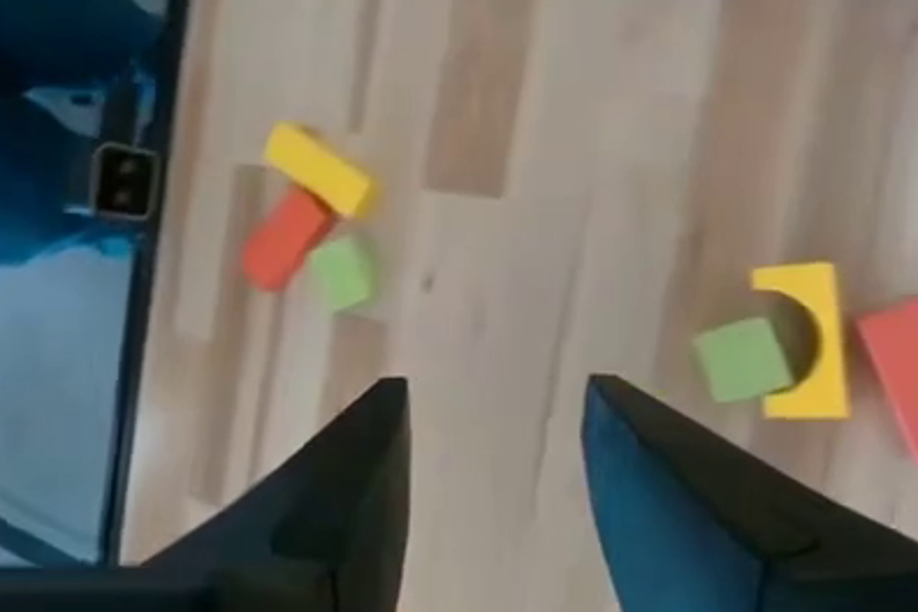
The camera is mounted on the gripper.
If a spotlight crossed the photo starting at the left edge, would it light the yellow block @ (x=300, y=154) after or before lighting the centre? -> Before
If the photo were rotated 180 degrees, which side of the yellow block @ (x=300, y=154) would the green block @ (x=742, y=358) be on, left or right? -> Left
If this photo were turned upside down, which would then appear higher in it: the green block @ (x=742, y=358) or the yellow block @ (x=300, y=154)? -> The green block
